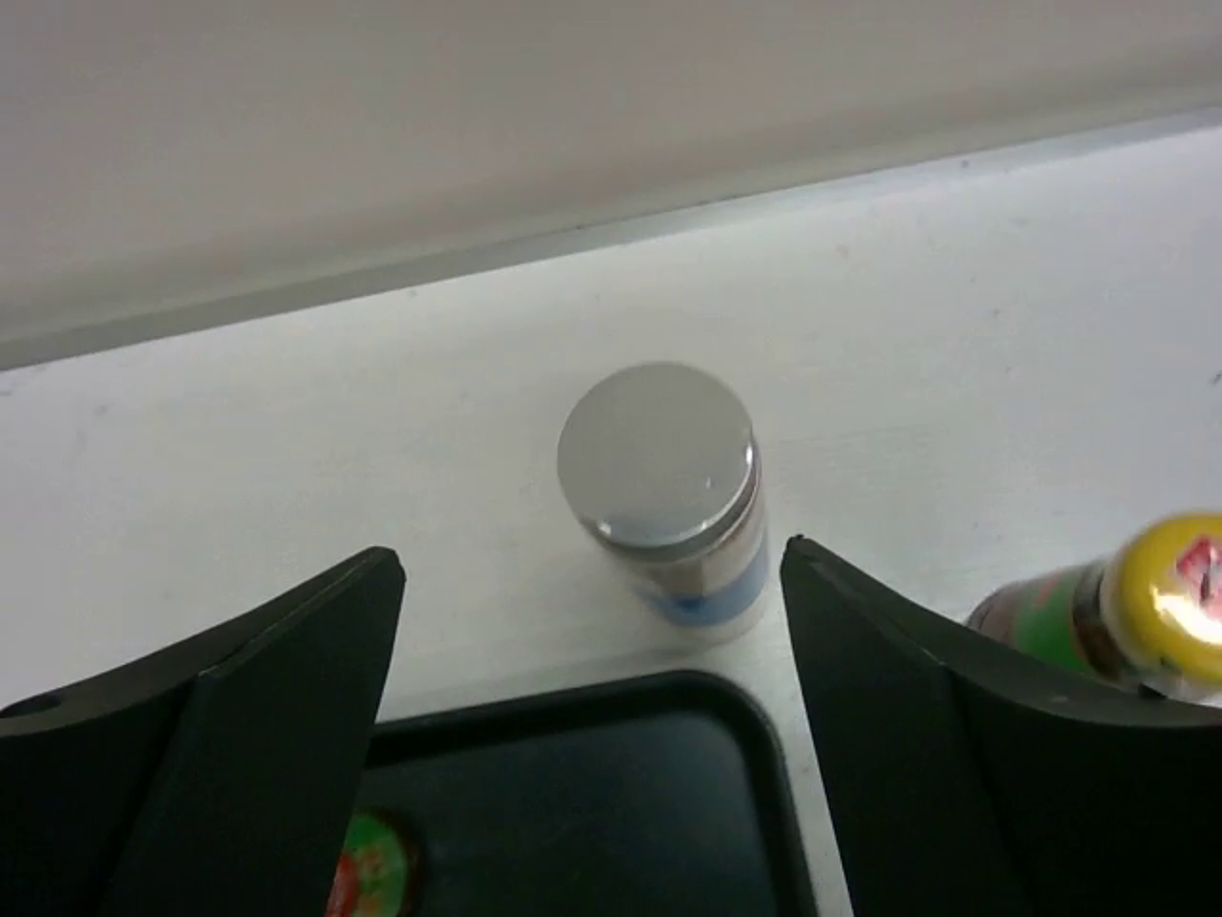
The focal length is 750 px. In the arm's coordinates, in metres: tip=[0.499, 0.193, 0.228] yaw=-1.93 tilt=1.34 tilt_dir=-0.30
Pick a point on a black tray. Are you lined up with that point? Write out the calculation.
Black tray: pixel (621, 797)
Going straight down, the gripper lands at: (707, 705)
Error right in the image ≈ -0.040 m
Error up in the image ≈ -0.034 m
Image right, in the arm's axes = (cos(yaw), sin(yaw)) = (cos(-1.93), sin(-1.93)) = (-0.352, -0.936)
Image up, in the arm's axes = (-sin(yaw), cos(yaw)) = (0.936, -0.352)
Move = error right * image right + error up * image up = -0.040 * (-0.352, -0.936) + (-0.034) * (0.936, -0.352) = (-0.018, 0.049) m
Target = tip + move = (0.499, 0.193) + (-0.018, 0.049) = (0.481, 0.242) m
Distance to move = sqrt((-0.018)^2 + 0.049^2) = 0.052 m
Lined up (within 0.02 m)? 0.052 >= 0.02, so no
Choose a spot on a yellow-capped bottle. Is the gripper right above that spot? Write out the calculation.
Yellow-capped bottle: pixel (1131, 619)
Going straight down, the gripper lands at: (707, 705)
Error right in the image ≈ 0.100 m
Error up in the image ≈ -0.014 m, after correcting for the viewing angle (in raw pixels, the point is above the landing spot)
Image right, in the arm's axes = (cos(yaw), sin(yaw)) = (cos(-1.93), sin(-1.93)) = (-0.352, -0.936)
Image up, in the arm's axes = (-sin(yaw), cos(yaw)) = (0.936, -0.352)
Move = error right * image right + error up * image up = 0.100 * (-0.352, -0.936) + (-0.014) * (0.936, -0.352) = (-0.048, -0.089) m
Target = tip + move = (0.499, 0.193) + (-0.048, -0.089) = (0.451, 0.104) m
Distance to move = sqrt((-0.048)^2 + (-0.089)^2) = 0.101 m
Lined up (within 0.02 m)? 0.101 >= 0.02, so no
